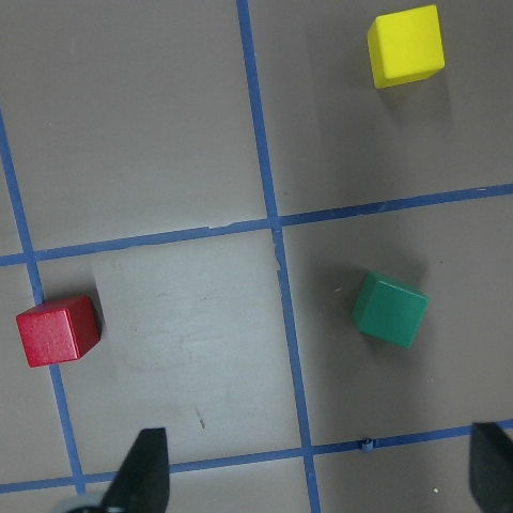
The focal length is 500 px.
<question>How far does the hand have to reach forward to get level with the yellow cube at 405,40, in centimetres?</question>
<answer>26.2 centimetres.</answer>
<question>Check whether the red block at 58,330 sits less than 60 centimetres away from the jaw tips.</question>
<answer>Yes.</answer>
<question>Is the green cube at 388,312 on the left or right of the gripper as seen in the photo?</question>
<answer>Right.</answer>
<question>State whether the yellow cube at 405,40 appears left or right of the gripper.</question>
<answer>Right.</answer>
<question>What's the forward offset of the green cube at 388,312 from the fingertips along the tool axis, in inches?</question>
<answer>10.6 inches.</answer>
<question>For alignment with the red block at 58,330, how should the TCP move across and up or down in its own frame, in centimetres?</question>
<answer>Left: 20.8 centimetres / down: 3.8 centimetres.</answer>
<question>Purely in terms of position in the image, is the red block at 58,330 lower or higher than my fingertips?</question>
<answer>Higher.</answer>
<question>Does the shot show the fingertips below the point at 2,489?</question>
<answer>No.</answer>
